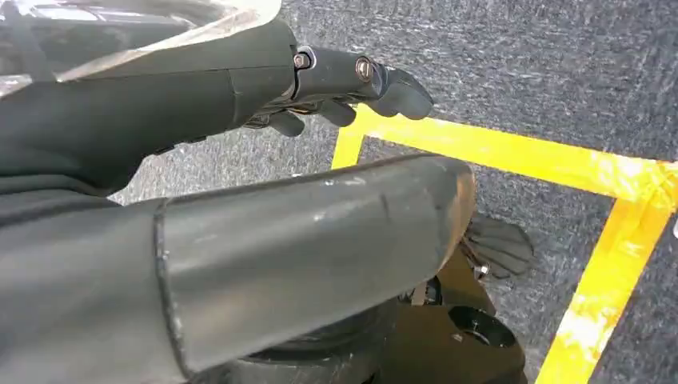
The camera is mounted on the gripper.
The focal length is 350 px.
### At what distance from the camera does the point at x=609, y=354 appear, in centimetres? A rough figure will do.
51 centimetres

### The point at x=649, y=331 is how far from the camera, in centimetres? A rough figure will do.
49 centimetres

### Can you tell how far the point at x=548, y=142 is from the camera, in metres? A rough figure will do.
0.55 metres

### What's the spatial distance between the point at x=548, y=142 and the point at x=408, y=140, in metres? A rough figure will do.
0.24 metres

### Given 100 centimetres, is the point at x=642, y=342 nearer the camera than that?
yes

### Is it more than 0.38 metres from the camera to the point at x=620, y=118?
yes

